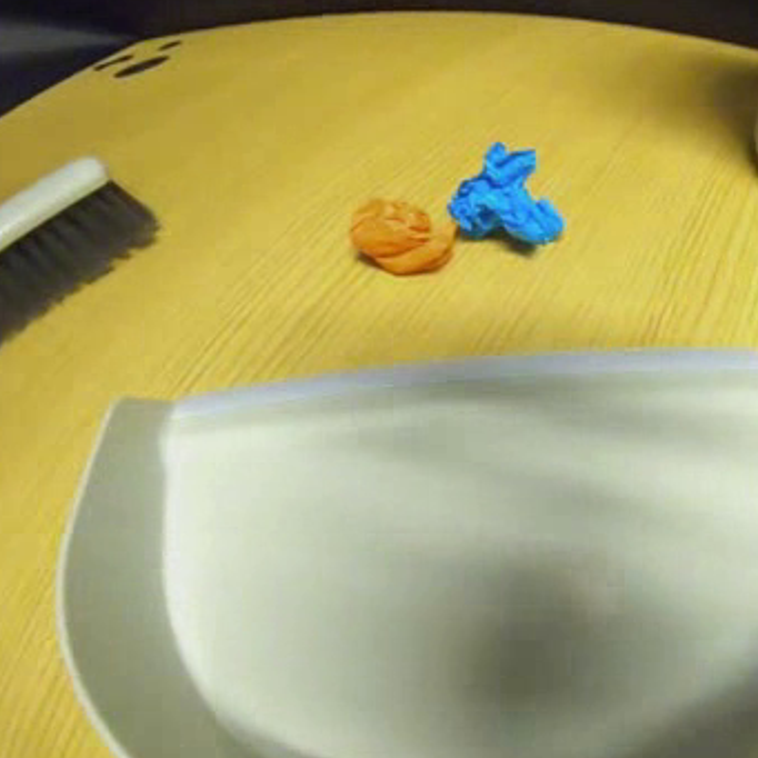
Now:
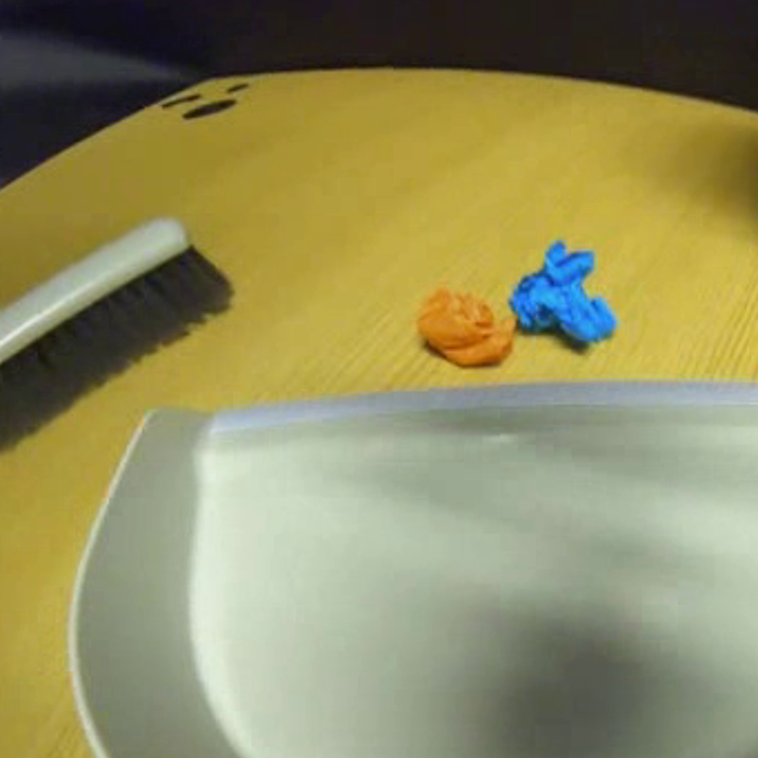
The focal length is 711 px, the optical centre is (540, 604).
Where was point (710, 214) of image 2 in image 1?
[659, 125]
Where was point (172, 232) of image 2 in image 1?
[91, 168]
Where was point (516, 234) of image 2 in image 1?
[455, 151]
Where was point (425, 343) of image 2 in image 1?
[359, 254]
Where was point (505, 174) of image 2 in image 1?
[442, 99]
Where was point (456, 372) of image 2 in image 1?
[393, 284]
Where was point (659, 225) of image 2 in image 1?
[606, 136]
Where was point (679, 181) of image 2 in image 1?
[626, 96]
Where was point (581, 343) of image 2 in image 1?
[527, 245]
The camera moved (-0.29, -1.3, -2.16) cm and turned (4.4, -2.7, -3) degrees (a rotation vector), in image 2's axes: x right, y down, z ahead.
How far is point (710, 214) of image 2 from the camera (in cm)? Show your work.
In image 1: (659, 125)
Lens distortion: too large to triangulate
Depth by eye ≈ 33.1 cm
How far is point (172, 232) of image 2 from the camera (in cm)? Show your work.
In image 1: (91, 168)
Lens distortion: too large to triangulate
Depth by eye ≈ 23.3 cm
